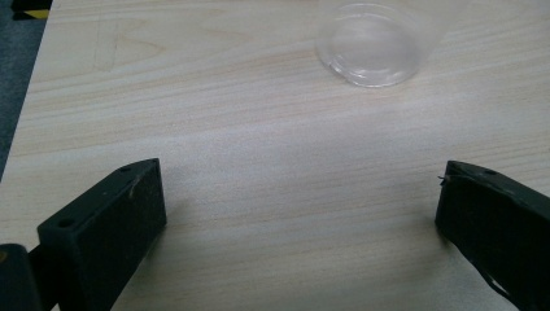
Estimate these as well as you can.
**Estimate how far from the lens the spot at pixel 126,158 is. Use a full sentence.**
Looking through the camera, the spot at pixel 126,158 is about 10.8 centimetres away.

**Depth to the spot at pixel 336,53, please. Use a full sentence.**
The spot at pixel 336,53 has a depth from the camera of 12.9 centimetres.

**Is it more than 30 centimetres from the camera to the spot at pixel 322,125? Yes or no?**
no

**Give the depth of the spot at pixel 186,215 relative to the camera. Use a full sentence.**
The distance between the camera and the spot at pixel 186,215 comes out to 9.9 centimetres.

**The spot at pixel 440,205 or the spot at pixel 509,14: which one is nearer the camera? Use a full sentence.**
Measured from the camera, the closer of the spot at pixel 440,205 and the spot at pixel 509,14 is the spot at pixel 440,205.

